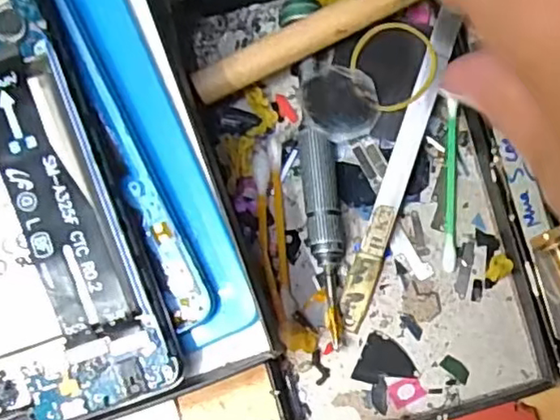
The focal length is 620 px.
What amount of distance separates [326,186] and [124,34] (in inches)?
3.15

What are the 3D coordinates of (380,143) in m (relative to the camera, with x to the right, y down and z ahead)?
(0.040, -0.024, 0.243)

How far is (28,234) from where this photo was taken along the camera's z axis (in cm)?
20.6

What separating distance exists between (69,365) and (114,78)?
92 millimetres

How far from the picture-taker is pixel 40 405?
0.204 meters

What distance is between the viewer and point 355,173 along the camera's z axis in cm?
24.2

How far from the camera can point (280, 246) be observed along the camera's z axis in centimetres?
23.8

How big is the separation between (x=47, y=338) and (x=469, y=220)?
0.151m

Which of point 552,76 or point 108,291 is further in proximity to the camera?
point 108,291

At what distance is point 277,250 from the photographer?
24.0 centimetres

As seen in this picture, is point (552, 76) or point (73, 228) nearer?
point (552, 76)

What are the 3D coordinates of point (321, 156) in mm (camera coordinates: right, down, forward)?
(17, -18, 234)

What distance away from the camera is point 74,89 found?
21.3cm

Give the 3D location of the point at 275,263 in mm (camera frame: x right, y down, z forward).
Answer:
(0, 21, 237)

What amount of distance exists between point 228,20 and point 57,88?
7.9 cm

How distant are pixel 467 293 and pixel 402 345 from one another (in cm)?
3.1

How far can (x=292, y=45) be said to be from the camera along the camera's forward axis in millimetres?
236

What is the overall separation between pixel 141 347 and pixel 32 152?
0.218 feet

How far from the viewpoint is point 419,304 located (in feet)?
0.750

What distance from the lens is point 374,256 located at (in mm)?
230
